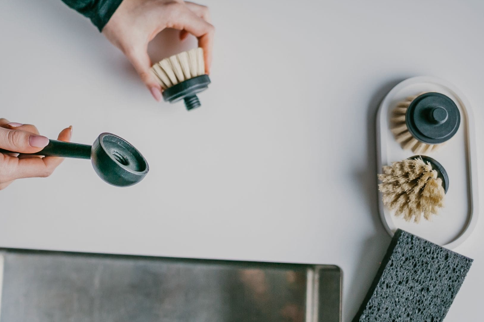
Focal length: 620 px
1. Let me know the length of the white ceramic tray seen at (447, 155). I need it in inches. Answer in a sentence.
It comes to about 6.5 inches.
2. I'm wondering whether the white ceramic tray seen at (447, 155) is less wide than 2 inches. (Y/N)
N
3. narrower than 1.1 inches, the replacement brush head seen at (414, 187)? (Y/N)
N
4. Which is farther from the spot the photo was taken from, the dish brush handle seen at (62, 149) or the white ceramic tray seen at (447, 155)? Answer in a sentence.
The white ceramic tray is the more distant one.
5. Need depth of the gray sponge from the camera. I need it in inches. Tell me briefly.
22.7 inches.
